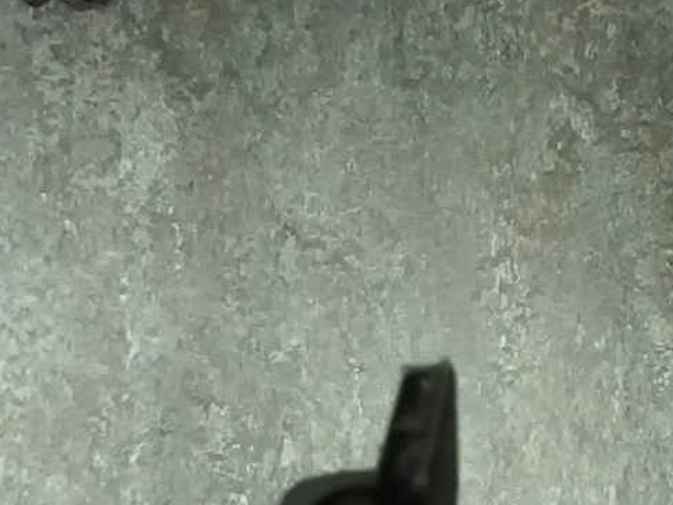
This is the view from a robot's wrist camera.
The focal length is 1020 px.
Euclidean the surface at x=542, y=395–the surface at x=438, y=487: 776 millimeters
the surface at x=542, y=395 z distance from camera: 885 millimeters
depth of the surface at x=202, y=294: 940 millimeters
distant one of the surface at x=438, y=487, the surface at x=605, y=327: the surface at x=605, y=327
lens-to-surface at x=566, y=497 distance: 882 millimeters
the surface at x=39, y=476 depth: 972 millimeters
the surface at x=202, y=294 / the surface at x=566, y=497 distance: 370 millimeters
